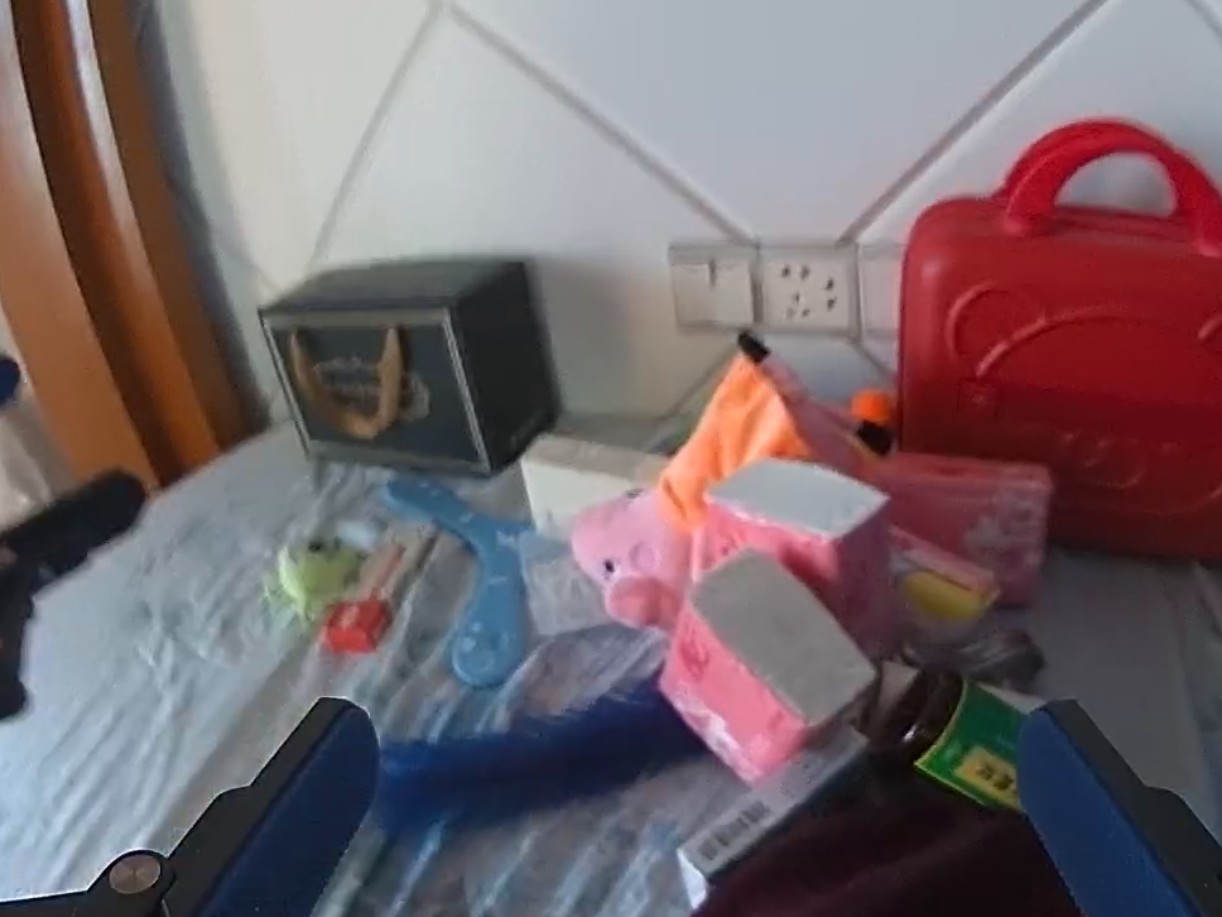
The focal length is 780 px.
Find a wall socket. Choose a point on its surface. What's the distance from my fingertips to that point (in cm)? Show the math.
Where the fingertips would meet: pixel (704, 692), depth ~ 12.9 cm
Wall socket: pixel (808, 289), depth ~ 64.0 cm
Ahead = object depth - fingertip depth = 64.0 - 12.9 = 51.1 cm
Right of the fingertips ~ 9.2 cm
Down from the fingertips ~ -19.5 cm
Straight-line distance = sqrt(ahead**2 + right**2 + down**2) = sqrt(51.1**2 + 9.2**2 + (-19.5)**2) = 55.5 cm
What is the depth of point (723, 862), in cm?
30.1
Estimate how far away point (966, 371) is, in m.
0.477
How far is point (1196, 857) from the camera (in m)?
0.065
